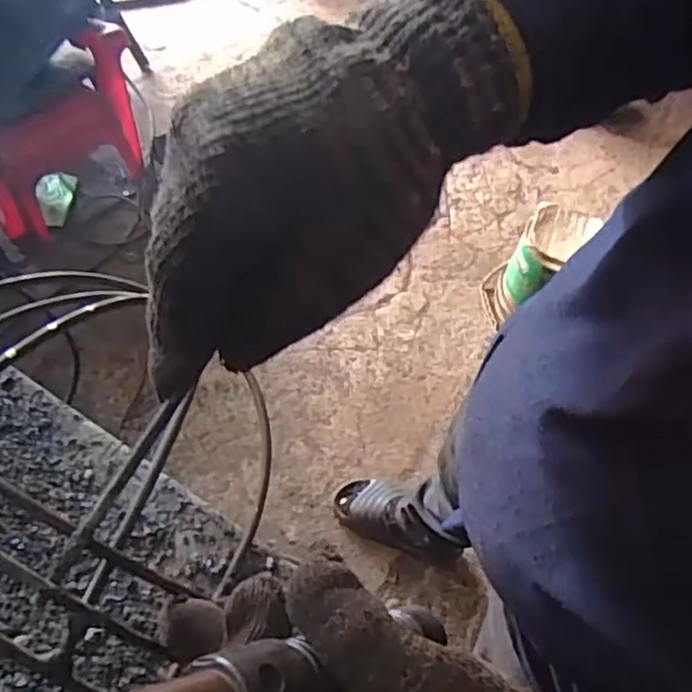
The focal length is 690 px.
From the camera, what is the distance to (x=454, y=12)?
240 mm

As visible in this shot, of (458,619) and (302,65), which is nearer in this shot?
(302,65)

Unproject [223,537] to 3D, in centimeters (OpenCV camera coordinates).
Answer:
(-6.3, 9.9, 35.4)

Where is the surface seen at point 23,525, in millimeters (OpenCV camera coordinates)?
(-167, 93, 359)

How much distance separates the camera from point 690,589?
0.235m

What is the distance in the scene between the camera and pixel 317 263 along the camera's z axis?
0.772ft

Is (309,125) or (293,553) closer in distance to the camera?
(309,125)

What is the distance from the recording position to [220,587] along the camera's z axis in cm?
33.4

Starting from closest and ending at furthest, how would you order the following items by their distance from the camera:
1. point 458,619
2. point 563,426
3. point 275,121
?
point 275,121 < point 563,426 < point 458,619

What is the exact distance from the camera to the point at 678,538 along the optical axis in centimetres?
23.9

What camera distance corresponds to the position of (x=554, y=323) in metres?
0.314

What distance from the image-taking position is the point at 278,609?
0.262 metres

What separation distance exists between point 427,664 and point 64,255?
1.468 meters

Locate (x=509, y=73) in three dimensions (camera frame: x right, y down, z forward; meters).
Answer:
(0.057, -0.095, 0.246)

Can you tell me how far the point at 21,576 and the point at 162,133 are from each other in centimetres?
155.2

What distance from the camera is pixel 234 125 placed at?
0.219m

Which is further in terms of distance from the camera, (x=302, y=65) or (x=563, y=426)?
(x=563, y=426)

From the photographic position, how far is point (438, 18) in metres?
0.241

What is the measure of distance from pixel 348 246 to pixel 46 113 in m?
1.550

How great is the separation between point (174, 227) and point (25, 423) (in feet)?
0.727

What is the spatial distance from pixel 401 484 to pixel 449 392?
237 millimetres

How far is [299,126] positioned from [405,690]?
185 millimetres

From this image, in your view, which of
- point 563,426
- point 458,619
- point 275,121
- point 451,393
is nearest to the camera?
point 275,121
